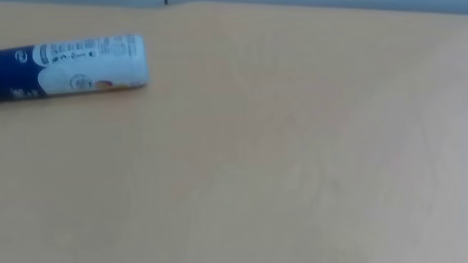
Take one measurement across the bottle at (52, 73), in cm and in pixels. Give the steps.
Actual size ≈ 4.7 cm
Edge pixels: (50, 43), (55, 94)
Size in the image = sqrt((55 - 50)^2 + (94 - 43)^2) = 51 px
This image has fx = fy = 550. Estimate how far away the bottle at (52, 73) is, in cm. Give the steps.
Depth = focal length * actual size / size in the image = 550 * 4.7 / 51 = 50.7 cm
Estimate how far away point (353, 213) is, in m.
0.478
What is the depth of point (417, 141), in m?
0.529
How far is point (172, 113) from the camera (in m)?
0.549
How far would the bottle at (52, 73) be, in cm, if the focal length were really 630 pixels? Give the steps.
Depth = focal length * actual size / size in the image = 630 * 4.7 / 51 = 58.1 cm
